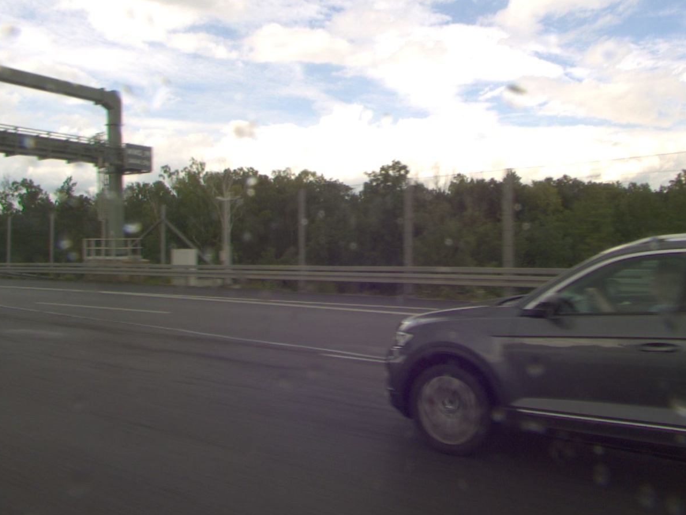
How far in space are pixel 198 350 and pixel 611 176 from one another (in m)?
13.4

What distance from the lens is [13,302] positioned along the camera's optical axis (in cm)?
1771

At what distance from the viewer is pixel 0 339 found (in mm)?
10136

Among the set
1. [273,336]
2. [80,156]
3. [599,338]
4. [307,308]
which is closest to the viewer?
[599,338]

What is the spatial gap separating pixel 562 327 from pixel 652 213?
78.7 metres

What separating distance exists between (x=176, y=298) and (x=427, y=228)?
4065 centimetres

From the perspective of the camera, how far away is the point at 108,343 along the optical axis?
370 inches

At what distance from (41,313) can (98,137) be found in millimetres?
20134

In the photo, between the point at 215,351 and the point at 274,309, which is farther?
the point at 274,309

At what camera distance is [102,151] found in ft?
102

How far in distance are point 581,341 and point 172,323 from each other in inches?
393

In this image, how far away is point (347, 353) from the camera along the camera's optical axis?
826cm

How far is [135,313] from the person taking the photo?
14.0m

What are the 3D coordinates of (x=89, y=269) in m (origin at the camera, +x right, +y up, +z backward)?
(-13.63, -0.60, -31.68)

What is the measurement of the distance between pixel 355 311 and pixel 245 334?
418 cm

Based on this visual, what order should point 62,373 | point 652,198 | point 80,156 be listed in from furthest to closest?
point 652,198
point 80,156
point 62,373

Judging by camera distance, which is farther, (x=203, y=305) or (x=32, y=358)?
(x=203, y=305)

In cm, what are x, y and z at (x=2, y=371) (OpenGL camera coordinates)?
(-428, -138, -749)

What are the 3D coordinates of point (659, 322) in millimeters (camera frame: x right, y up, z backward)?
(1908, -378, -3302)

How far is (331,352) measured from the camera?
839 centimetres

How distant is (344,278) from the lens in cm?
2023

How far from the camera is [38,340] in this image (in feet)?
32.8

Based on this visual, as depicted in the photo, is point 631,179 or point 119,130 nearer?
point 631,179
